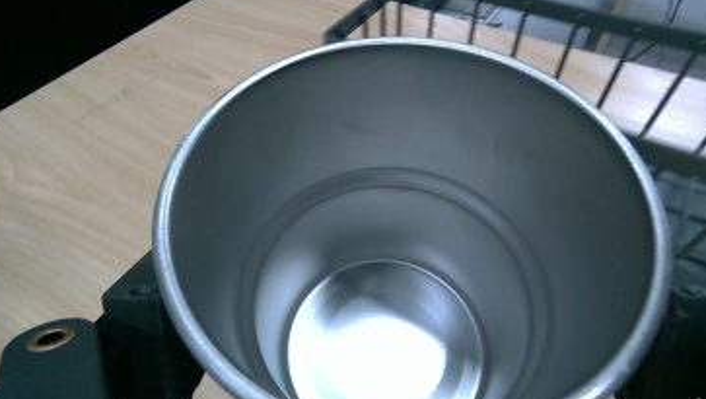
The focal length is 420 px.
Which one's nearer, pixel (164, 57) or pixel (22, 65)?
pixel (164, 57)

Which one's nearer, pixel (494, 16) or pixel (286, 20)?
pixel (286, 20)

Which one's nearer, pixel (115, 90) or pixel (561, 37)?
pixel (115, 90)

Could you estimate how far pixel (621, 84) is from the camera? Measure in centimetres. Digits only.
33.9

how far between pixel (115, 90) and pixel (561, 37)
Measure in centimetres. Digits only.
162.3

